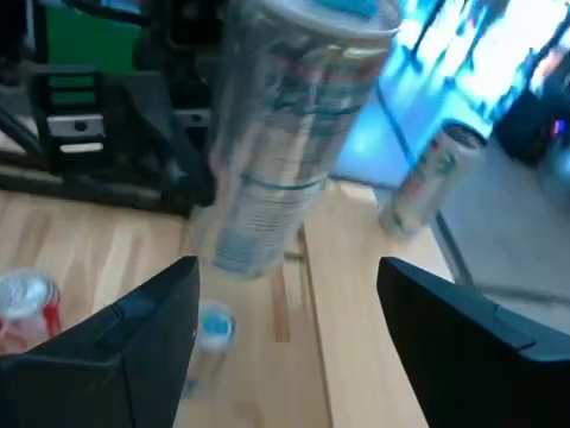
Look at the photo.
[request] Camera distance of point (x=407, y=138)? Report lengths in metres.
[reply] about 2.90 m
[request] If I'm looking through this camera, how far away is the can at (x=284, y=131)? Report lengths in metres.
[reply] about 0.12 m
[request] farther from camera: point (x=271, y=287) or point (x=531, y=377)?
[reply] point (x=271, y=287)
[request] Depth ordering question: point (x=258, y=289) in front of point (x=556, y=216) relative to the camera? Reply YES or NO.
[reply] YES
[request] Find the real distance, not the image one, between the can at (x=284, y=131) and point (x=556, y=216). Report lengths in metres.
[reply] about 3.20 m
[request] Say which is nearer to the lens: point (x=565, y=99) or point (x=387, y=85).
[reply] point (x=565, y=99)
[request] How far does point (x=258, y=289) sit from point (x=531, y=377)? Report lengths in metres.
[reply] about 0.53 m
[request] So how far is point (x=271, y=287) from point (x=565, y=99)? Report lengths in metres.
[reply] about 3.19 m
